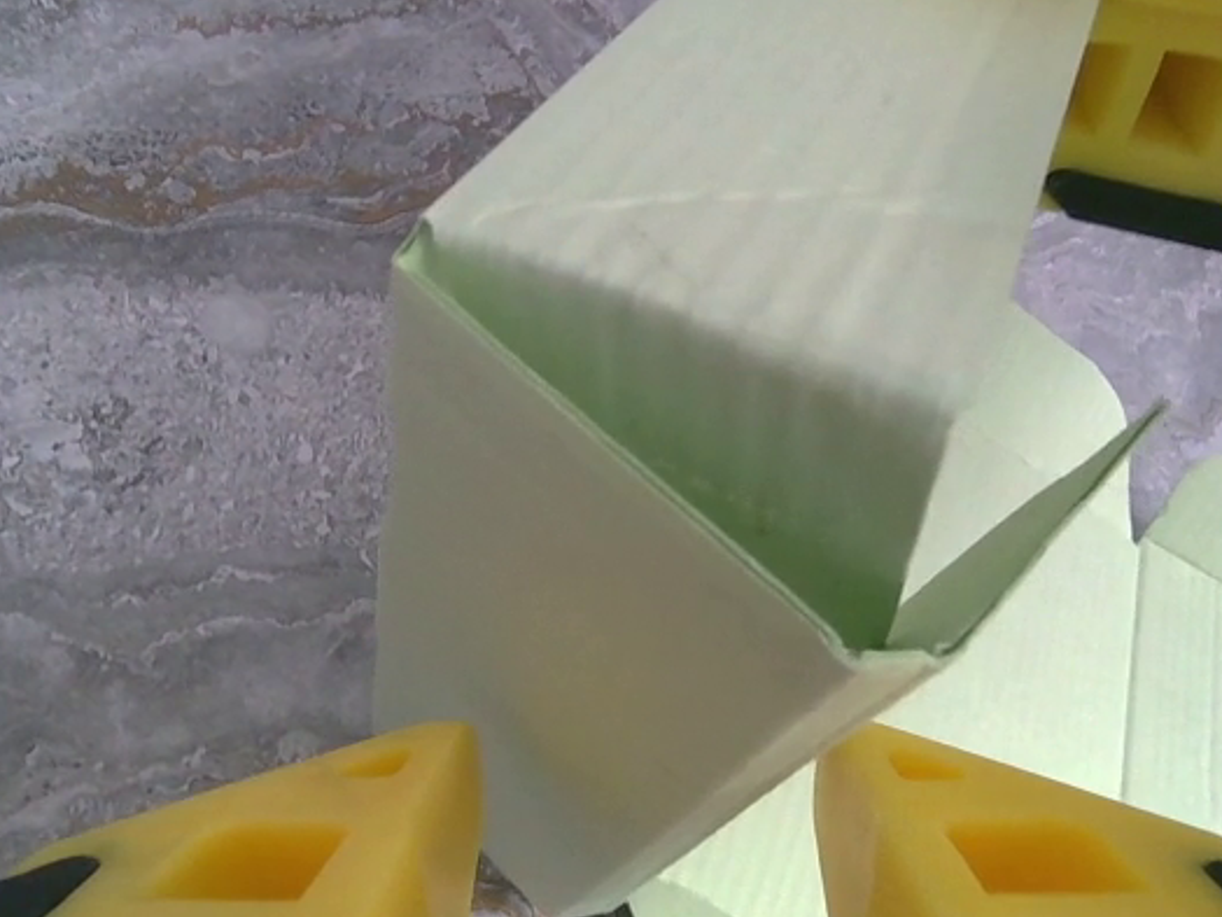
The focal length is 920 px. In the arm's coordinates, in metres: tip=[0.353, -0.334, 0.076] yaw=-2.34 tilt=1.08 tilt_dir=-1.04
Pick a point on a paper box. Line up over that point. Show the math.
Paper box: at (698, 323)
Spot straight below the gripper: (646, 772)
Error right in the image ≈ -0.021 m (measured in the arm's xy plane; from this camera angle, the point appears right of the landing spot)
Error up in the image ≈ 0.014 m
Image right, in the arm's axes = (cos(yaw), sin(yaw)) = (cos(-2.34), sin(-2.34)) = (-0.696, -0.718)
Image up, in the arm's axes = (-sin(yaw), cos(yaw)) = (0.718, -0.696)
Move = error right * image right + error up * image up = -0.021 * (-0.696, -0.718) + 0.014 * (0.718, -0.696) = (0.025, 0.005) m
Target = tip + move = (0.353, -0.334) + (0.025, 0.005) = (0.378, -0.329) m
Length of the move = sqrt(0.025^2 + 0.005^2) = 0.025 m
Lined up already (within 0.02 m)? 0.025 >= 0.02, so no
